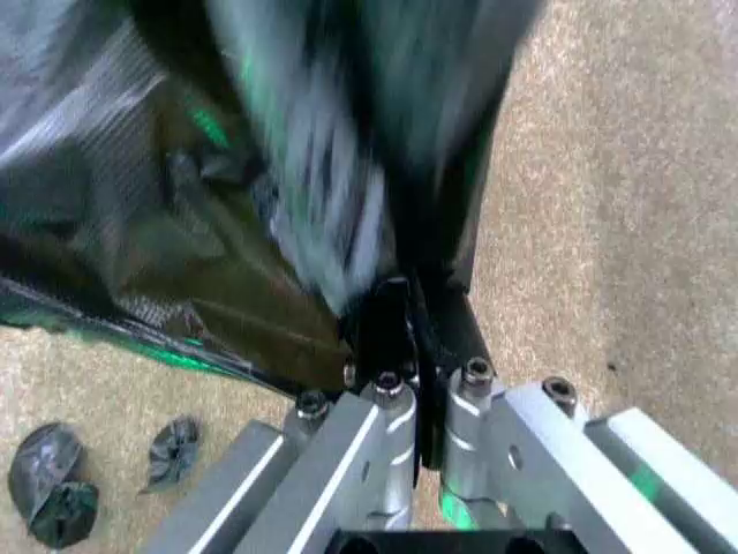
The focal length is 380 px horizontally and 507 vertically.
How far is the spot at pixel (672, 179) from the spot at pixel (614, 344)? (Unit: cm)
Answer: 14.7
is the spot at pixel (672, 179) closer than 70 cm to the camera
Return a boolean.
Answer: true
What's the camera's distance to the spot at pixel (108, 479)? (Unit: cm)
Answer: 32.2
